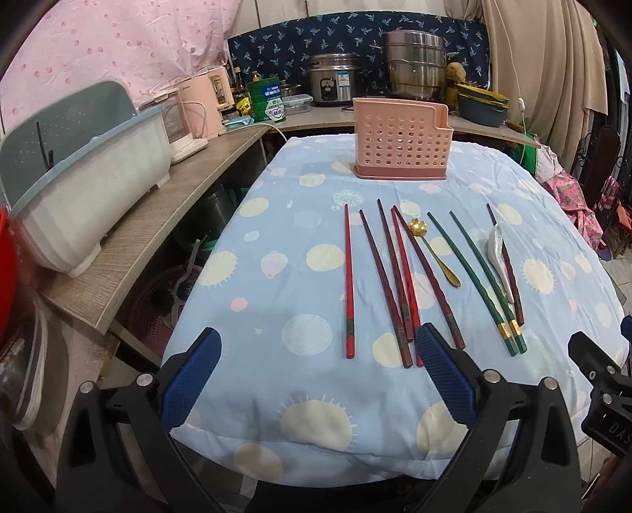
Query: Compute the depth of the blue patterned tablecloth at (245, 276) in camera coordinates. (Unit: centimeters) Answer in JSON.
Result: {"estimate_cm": 29.1}
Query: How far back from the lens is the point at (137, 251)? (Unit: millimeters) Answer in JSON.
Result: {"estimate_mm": 282}
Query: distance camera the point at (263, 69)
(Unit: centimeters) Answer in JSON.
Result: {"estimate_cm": 106.3}
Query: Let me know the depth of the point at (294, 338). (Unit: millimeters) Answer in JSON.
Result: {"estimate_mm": 227}
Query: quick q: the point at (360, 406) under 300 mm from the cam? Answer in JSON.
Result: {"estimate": true}
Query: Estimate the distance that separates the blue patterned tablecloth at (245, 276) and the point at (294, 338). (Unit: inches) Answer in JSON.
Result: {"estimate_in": 4.2}
